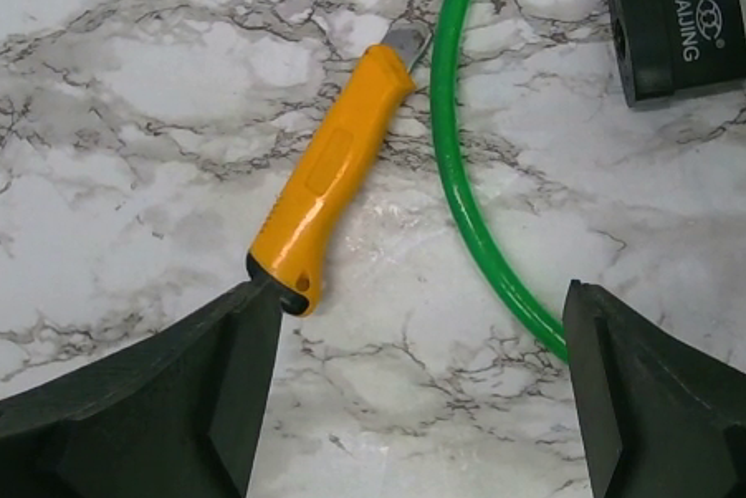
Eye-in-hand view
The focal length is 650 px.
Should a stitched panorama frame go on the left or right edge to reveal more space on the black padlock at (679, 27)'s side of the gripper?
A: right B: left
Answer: A
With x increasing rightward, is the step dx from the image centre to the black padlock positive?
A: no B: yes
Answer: B
